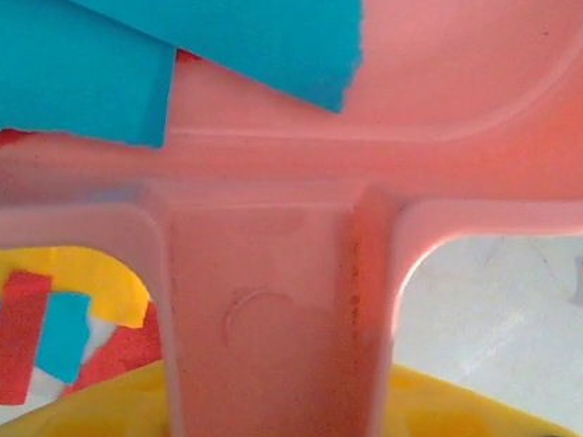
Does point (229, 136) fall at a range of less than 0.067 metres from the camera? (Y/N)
N.
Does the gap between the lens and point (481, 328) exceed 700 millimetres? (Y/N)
N.
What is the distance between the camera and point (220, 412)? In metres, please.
~0.067 metres.
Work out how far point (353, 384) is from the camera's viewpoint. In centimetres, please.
~6.8 centimetres.
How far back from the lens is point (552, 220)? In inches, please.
~2.5 inches.
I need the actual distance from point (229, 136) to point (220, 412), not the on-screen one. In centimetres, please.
~4.0 centimetres.
